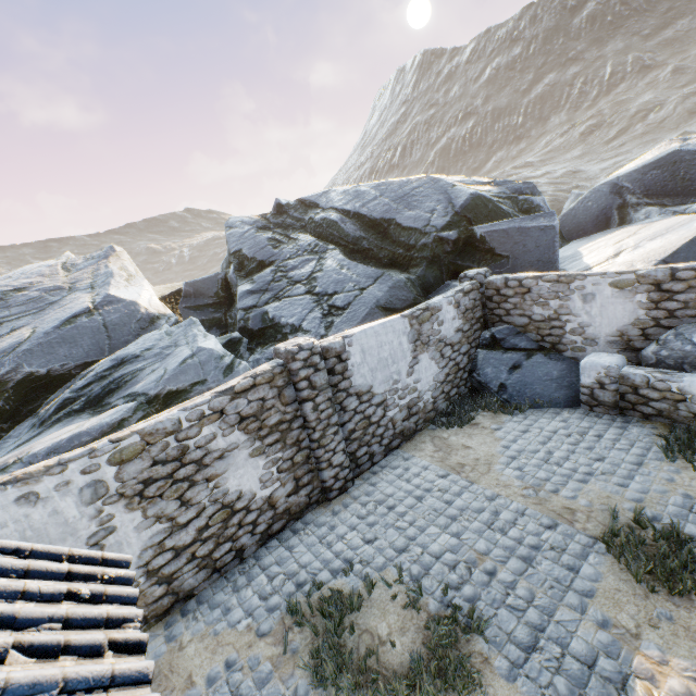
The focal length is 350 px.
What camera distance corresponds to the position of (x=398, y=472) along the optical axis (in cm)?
734

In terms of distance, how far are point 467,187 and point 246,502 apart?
13593 mm

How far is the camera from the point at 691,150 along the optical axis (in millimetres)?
12484

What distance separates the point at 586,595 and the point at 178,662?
537cm

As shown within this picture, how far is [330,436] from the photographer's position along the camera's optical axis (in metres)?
6.76

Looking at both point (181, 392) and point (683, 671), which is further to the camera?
point (181, 392)

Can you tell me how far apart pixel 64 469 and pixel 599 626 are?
673 cm

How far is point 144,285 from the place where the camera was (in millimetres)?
14914

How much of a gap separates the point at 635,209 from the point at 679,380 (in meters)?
10.1

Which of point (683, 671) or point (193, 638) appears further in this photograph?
point (193, 638)

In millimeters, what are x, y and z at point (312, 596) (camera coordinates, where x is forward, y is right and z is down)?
(5133, -521, 3665)

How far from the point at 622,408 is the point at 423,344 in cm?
441

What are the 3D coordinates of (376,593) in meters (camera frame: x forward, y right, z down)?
(4.96, 0.41, 3.50)

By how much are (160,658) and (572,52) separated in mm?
93498

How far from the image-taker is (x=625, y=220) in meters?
13.8

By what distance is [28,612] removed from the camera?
1708 mm

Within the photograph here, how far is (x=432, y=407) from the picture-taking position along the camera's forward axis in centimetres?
879

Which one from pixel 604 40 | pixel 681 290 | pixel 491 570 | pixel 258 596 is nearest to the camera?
pixel 491 570

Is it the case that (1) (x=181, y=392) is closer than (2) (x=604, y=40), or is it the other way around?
(1) (x=181, y=392)

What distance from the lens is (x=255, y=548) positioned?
20.2ft

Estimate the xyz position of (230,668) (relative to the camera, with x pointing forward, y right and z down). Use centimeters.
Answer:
(445, -151, 410)

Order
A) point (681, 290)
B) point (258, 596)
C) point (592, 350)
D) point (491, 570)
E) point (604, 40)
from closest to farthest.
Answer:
point (491, 570) < point (258, 596) < point (681, 290) < point (592, 350) < point (604, 40)

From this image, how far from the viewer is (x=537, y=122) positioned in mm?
62094
